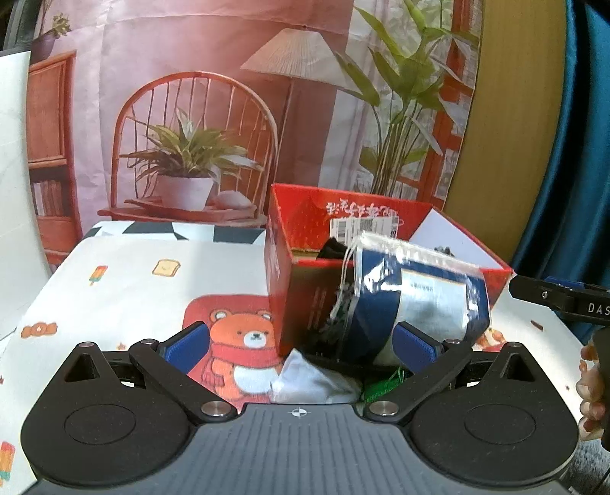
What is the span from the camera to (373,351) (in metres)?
0.236

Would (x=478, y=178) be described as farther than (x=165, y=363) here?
Yes

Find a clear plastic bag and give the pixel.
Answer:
(416,301)

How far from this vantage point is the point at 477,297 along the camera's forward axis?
25.3 cm

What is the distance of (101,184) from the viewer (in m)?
0.566

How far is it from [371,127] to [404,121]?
89mm

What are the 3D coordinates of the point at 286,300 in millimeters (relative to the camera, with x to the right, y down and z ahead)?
(-11, 40, 259)

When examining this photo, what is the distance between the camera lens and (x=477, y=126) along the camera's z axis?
0.595 meters

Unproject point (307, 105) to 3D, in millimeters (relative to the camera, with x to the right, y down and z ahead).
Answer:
(21, -332, 563)

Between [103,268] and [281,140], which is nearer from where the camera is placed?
[103,268]

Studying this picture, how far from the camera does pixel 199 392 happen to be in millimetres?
65

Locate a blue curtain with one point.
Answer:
(572,152)

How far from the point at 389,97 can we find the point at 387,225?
0.340m

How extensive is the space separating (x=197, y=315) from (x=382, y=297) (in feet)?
0.750

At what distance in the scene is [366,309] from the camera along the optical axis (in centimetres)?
21.9

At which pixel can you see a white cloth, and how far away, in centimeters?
(317, 377), 23.8 centimeters

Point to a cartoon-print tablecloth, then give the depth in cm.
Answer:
(134,289), 34.9 cm

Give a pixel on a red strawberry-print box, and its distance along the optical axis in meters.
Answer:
[305,297], 0.259 meters

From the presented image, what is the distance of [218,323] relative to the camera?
331 millimetres

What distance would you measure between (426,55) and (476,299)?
0.607 metres

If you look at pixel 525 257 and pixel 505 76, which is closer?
pixel 505 76

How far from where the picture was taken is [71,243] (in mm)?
623
